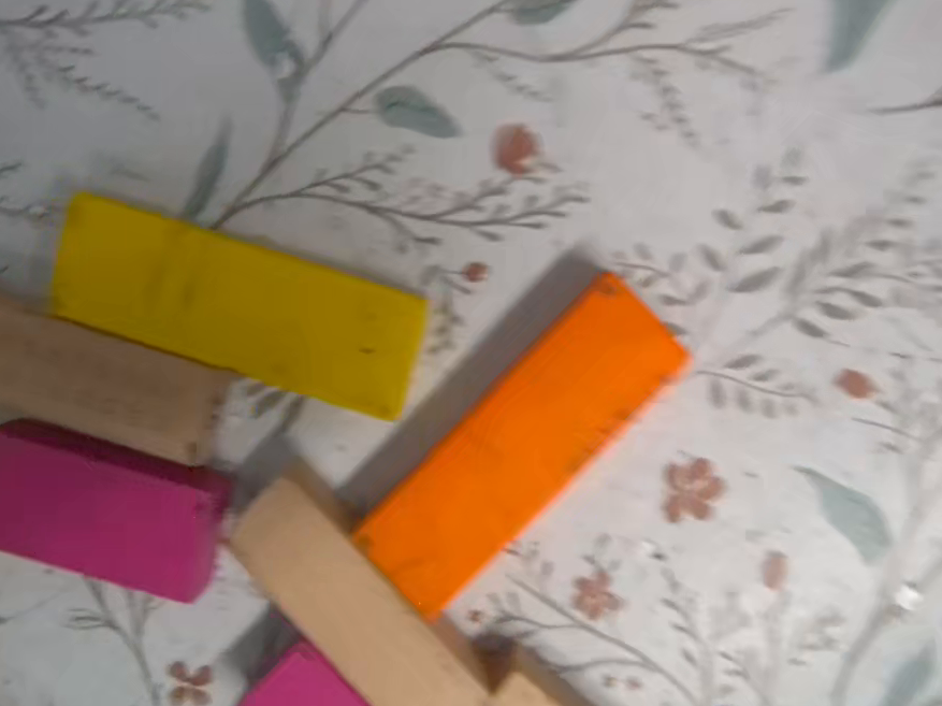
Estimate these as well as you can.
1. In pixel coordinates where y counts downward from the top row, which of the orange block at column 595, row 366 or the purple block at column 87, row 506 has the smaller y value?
The orange block.
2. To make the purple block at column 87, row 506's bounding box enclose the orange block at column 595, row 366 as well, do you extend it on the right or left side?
Right.
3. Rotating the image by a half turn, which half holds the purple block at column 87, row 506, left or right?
Right.
